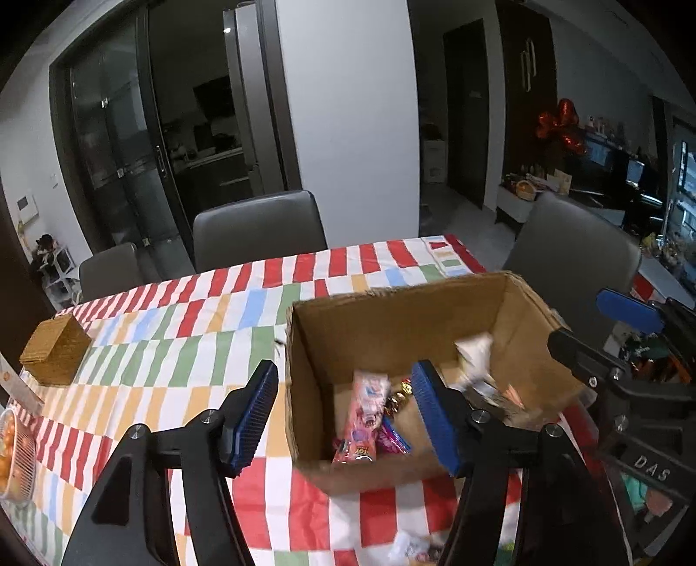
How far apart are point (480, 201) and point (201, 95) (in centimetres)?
360.6

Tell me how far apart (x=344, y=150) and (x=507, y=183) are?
164.7 cm

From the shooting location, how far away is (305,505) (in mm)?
218

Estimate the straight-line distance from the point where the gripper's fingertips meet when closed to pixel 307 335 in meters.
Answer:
0.14

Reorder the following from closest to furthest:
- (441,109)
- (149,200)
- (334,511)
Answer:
(334,511) → (149,200) → (441,109)

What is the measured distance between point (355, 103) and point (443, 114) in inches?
99.29

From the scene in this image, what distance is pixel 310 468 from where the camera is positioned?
0.13 metres

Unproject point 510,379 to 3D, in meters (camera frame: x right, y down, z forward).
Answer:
(0.197, 0.099, 0.264)

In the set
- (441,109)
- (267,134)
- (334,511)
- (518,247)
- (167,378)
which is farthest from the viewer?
(441,109)

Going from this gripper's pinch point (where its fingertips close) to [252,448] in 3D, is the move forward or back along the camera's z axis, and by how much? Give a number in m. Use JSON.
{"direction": "back", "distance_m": 0.051}

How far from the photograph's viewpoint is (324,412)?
0.982 ft

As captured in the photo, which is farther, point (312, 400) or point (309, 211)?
point (309, 211)

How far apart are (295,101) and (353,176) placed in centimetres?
47.5

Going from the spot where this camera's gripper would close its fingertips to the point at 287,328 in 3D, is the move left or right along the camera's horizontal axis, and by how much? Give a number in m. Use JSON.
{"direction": "left", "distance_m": 0.047}

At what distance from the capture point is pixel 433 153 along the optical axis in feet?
9.62

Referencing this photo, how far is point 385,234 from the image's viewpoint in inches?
57.26

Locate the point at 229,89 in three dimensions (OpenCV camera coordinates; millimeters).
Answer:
(-1407, -2523, 2323)

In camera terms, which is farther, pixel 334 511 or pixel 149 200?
pixel 149 200

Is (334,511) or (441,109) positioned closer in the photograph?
(334,511)

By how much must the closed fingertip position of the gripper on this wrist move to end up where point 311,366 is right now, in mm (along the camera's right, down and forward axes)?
(-37, 43, 155)

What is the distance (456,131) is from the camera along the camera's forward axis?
8.520 ft

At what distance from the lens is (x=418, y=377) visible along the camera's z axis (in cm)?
11.1

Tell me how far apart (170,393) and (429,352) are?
0.39 meters

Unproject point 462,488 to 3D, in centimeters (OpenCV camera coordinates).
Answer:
(12.6, 20.6, 21.1)

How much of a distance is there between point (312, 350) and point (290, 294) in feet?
0.78

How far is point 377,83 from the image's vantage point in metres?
0.93

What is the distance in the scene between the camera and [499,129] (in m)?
1.76
